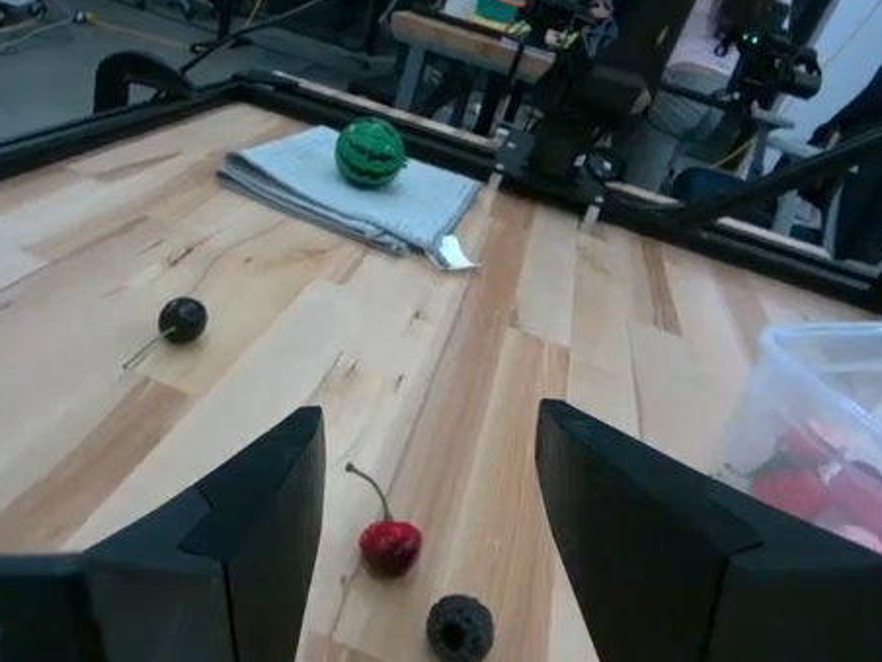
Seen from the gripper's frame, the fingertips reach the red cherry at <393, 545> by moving 0.1 centimetres to the left, 10.7 centimetres down and 10.0 centimetres forward.
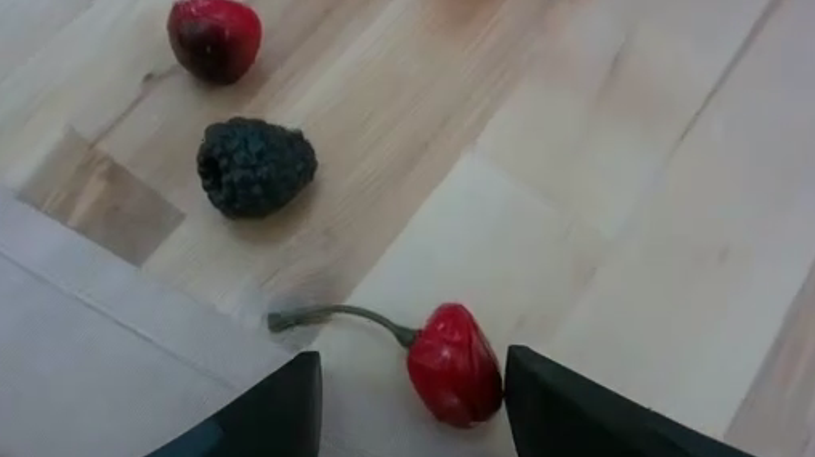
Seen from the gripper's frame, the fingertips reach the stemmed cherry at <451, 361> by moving 0.8 centimetres to the right, 0.4 centimetres up and 0.4 centimetres back.
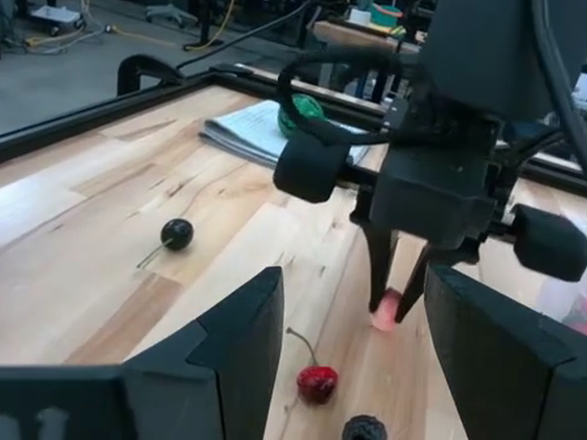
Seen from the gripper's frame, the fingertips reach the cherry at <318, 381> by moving 0.7 centimetres to the left, 11.9 centimetres down and 9.6 centimetres forward.
